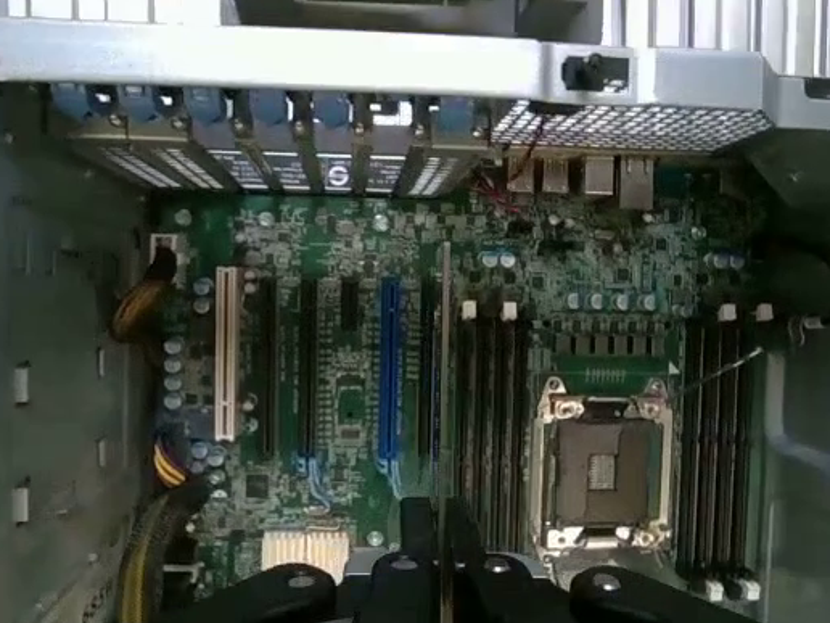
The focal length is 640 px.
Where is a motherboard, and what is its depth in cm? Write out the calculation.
Position in the image: (309, 327)
Edges: (158, 394), (683, 364)
Span in the image = sqrt((683 - 158)^2 + (394 - 364)^2) = 526 px
True span: about 27.9 cm
Distance = focal length * true span / span in the image = 640 * 27.9 / 526 = 33.9 cm
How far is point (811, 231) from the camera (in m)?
0.31
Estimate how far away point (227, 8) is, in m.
0.34
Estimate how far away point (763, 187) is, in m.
0.34
